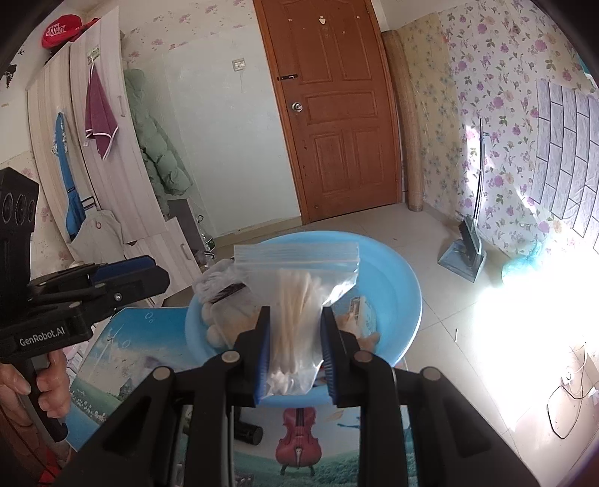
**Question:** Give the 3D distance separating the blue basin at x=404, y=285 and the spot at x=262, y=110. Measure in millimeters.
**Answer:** 1498 mm.

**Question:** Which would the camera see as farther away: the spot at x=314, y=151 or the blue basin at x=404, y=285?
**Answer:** The spot at x=314, y=151.

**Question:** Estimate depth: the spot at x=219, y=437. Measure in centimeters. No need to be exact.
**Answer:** 4 cm.

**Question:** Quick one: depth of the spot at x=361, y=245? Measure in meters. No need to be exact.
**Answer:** 0.30 m.

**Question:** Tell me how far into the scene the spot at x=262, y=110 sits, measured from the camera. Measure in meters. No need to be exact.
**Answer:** 1.30 m.

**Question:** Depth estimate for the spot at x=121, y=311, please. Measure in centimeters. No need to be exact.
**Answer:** 41 cm.

